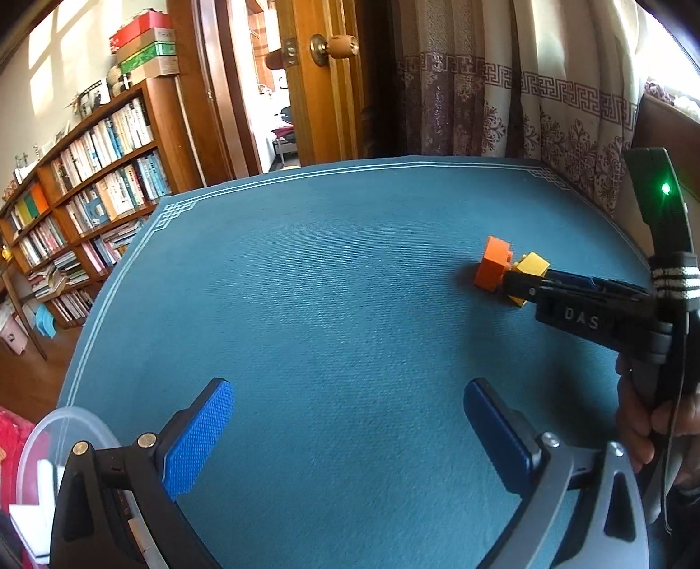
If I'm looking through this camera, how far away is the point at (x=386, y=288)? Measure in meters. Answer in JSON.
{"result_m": 0.217}
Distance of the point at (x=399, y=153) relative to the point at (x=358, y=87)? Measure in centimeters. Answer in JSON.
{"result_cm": 26.5}
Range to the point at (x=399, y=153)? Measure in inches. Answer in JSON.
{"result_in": 31.0}
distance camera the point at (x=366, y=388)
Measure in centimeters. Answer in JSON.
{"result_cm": 16.0}
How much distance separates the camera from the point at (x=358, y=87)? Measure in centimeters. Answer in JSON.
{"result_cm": 57.8}
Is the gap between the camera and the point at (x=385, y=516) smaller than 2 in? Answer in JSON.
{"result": false}
